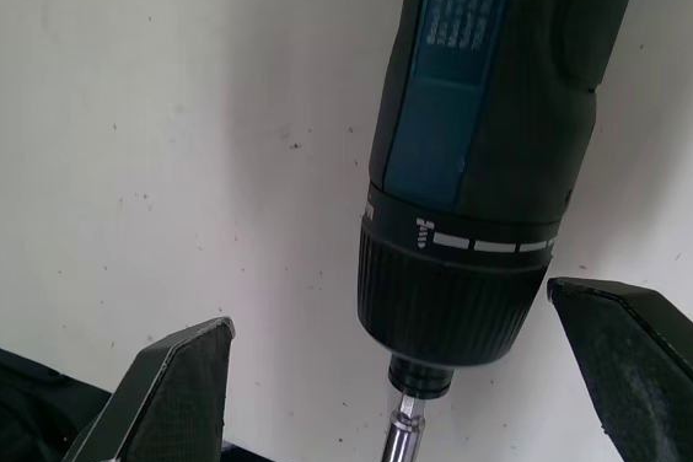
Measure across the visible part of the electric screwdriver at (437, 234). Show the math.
Real size ~ 3.7 cm
Edges: (364, 214), (547, 265)
Size in pixels = sqrt((547 - 364)**2 + (265 - 214)**2) = 190 px
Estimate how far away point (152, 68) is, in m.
0.138
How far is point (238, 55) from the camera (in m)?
0.128
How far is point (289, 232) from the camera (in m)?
0.144
